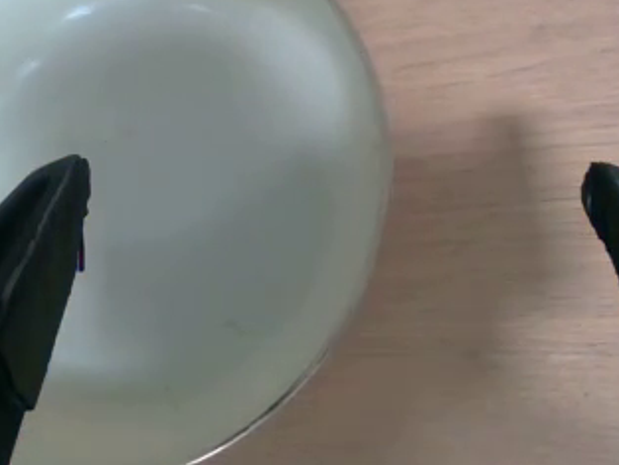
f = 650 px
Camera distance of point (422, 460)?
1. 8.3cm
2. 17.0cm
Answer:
2
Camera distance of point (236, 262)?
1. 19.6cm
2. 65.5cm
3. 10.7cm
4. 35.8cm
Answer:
1
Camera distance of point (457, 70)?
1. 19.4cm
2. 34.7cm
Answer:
1
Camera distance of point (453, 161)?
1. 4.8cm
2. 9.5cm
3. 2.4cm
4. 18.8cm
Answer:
4
